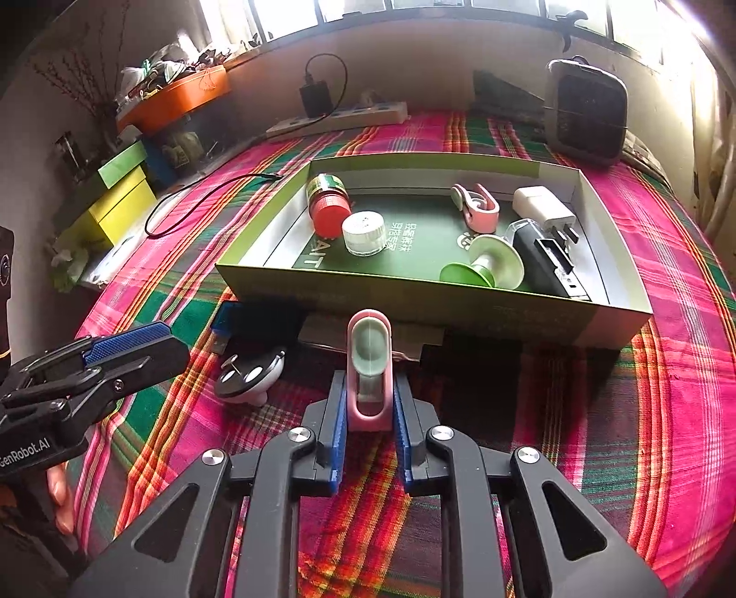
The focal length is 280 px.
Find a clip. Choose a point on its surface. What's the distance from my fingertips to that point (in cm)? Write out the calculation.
Where the fingertips would meet: pixel (368, 387), depth ≈ 12.9 cm
Clip: pixel (369, 382), depth ≈ 10.5 cm
Ahead = object depth - fingertip depth = 10.5 - 12.9 = -2.4 cm
Right of the fingertips ≈ 0.0 cm
Down from the fingertips ≈ -0.8 cm
Total distance = √(ahead² + right² + down²) = √((-2.4)² + 0.0² + (-0.8)²) = 2.5 cm
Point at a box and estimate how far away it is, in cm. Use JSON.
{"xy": [606, 326], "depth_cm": 9.9}
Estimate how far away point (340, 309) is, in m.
0.15
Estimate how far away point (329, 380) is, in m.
0.14
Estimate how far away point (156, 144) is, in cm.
41.0
